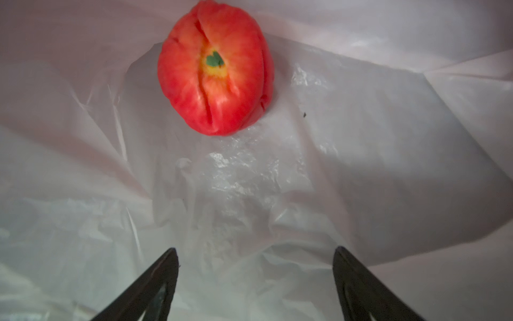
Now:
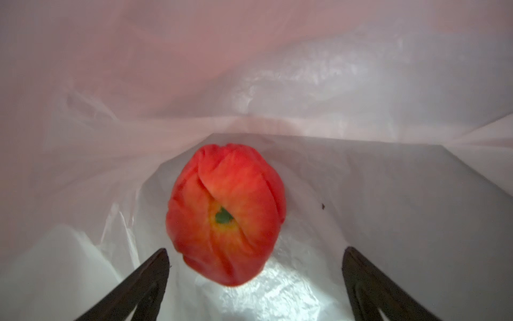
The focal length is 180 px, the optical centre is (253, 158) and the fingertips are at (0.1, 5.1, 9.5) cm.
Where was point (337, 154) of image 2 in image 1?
[327, 67]
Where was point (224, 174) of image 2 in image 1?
[222, 21]
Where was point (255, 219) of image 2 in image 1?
[243, 68]
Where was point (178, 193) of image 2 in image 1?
[175, 32]
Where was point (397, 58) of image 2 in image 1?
out of view
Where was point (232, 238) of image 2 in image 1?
[218, 81]
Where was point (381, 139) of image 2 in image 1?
[371, 60]
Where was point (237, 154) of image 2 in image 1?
[237, 10]
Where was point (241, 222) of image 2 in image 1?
[230, 66]
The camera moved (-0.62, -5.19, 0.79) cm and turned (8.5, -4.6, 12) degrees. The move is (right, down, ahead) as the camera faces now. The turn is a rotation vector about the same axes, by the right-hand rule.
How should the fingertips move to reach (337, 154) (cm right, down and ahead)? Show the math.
Match in image 1: (327, 67)
Lens distortion: small
Without the rotation = (327, 67) rotated by (-8.5, 4.6, -12) degrees = (321, 82)
Shift in y = 82 - 154 = -72 px
Pixels from centre = 82 - 158 = -76 px
Depth = (focal length × move down - pixels from centre × move ahead) / shift = (180 × (-5.19) - (-76) × 0.79) / (-72) = (-934.2 - (-60.04)) / (-72) = -874.16 / (-72) = 12.1 cm
Right of the camera = (x - centre x) × depth / focal length = (337 - 253) × 12.1 / 180 = 5.6 cm
Down from the camera = (y - centre y) × depth / focal length = (154 - 158) × 12.1 / 180 = -0.3 cm
From the fingertips = (right, down, depth) - fingertips = (5.6, -0.3, 12.1) - (0.1, 5.1, 9.5) = (5.5, -5.4, 2.6) cm
If I closed now, would that point be between the fingertips? no
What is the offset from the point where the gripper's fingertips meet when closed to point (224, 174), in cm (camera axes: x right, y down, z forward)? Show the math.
Match in image 1: (222, 21)
Lens distortion: small, but non-square pixels can throw off triangulation
Estimated depth ≈ 8.4 cm
Right of the camera = (x - centre x) × depth / focal length = (224 - 253) × 8.4 / 180 = -1.4 cm
Down from the camera = (y - centre y) × depth / focal length = (174 - 158) × 8.4 / 180 = 0.7 cm
From the fingertips = (right, down, depth) - fingertips = (-1.4, 0.7, 8.4) - (0.1, 5.1, 9.5) = (-1.5, -4.4, -1.1) cm
If I closed now, would that point be between the fingertips? no
